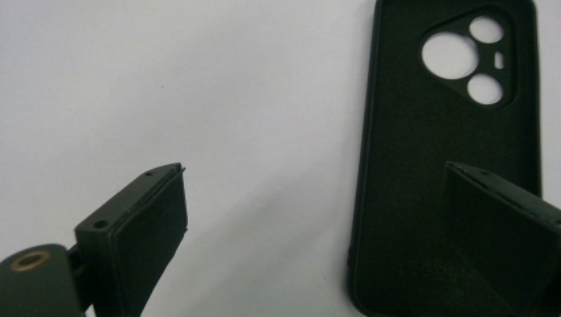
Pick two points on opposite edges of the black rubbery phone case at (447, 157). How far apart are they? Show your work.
True span ≈ 8.3 cm
Endpoints: (361, 153), (538, 162)
Span in the image = √((538 − 361)² + (162 − 153)²) = 177 px
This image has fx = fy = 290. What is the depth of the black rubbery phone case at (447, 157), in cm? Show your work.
Depth = focal length × true span ÷ span in the image = 290 × 8.3 ÷ 177 = 13.6 cm
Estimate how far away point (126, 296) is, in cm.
6.5
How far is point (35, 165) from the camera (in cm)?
15.6
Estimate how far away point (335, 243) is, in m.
0.135
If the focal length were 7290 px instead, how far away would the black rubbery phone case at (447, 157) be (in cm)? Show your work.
Depth = focal length × true span ÷ span in the image = 7290 × 8.3 ÷ 177 = 341.8 cm
